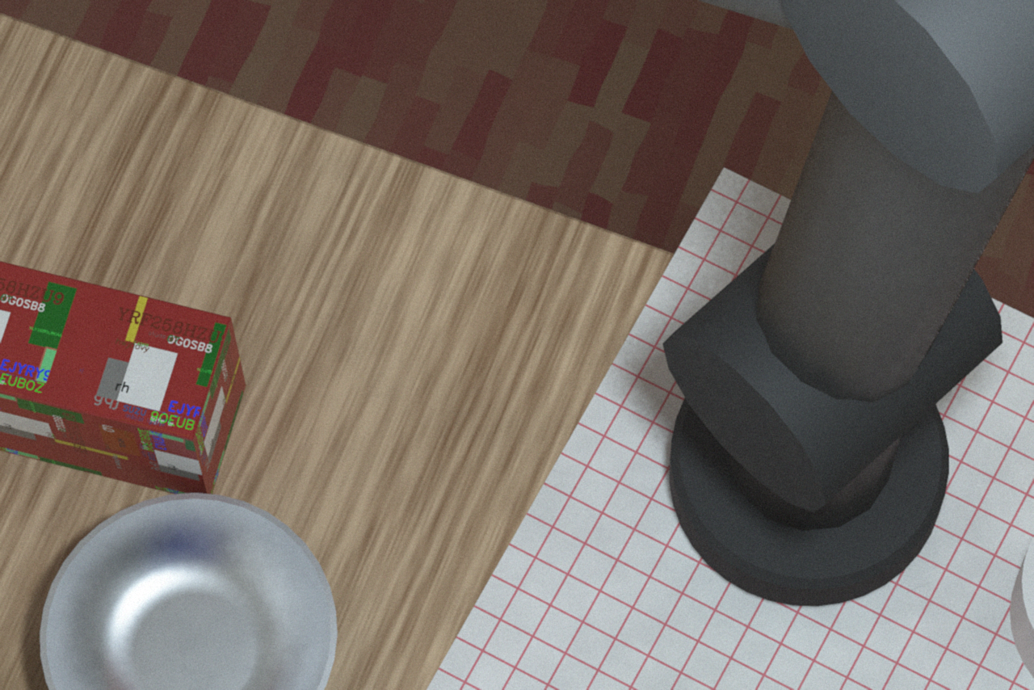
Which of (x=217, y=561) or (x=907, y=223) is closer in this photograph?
(x=907, y=223)

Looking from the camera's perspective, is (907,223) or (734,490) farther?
(734,490)

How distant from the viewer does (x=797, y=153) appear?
2.719 meters

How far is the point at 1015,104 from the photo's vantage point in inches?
45.87

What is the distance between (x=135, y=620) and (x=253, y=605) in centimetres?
5.6

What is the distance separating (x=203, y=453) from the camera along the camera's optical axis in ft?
5.644

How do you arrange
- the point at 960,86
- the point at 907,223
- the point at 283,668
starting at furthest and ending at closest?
the point at 283,668, the point at 907,223, the point at 960,86

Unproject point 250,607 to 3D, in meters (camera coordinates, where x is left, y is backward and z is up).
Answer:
(0.127, -1.745, -0.125)

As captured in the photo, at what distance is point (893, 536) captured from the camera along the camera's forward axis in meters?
1.721

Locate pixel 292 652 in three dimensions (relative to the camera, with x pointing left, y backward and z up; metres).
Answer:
(0.106, -1.730, -0.145)

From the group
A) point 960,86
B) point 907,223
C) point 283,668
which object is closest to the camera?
point 960,86

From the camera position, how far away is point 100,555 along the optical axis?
173.4 cm

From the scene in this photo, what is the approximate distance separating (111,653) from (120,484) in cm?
8.6

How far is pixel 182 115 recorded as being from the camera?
184.3 centimetres

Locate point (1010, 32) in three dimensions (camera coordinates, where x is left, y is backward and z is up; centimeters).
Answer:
(-15.6, -115.7, 9.9)

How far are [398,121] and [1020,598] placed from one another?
1.112 metres

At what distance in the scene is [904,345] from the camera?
4.862 feet

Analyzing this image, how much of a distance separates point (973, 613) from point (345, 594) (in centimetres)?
30.0

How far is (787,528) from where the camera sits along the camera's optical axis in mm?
1723

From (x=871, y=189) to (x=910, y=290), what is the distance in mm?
93

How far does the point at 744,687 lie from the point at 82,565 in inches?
12.50

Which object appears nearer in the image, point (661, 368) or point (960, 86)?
point (960, 86)

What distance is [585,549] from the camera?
175.7 cm
